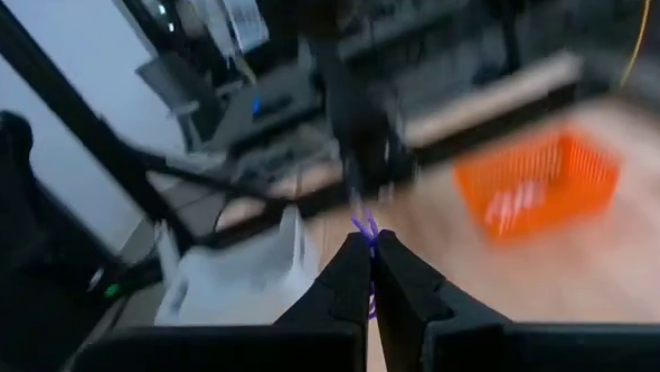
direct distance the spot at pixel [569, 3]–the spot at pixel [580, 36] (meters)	0.6
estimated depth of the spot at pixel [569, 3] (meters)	2.9
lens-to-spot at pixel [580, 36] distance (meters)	2.6
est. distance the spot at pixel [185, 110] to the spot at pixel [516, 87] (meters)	2.3
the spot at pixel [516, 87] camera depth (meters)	0.7
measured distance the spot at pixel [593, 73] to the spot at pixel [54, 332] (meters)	2.6
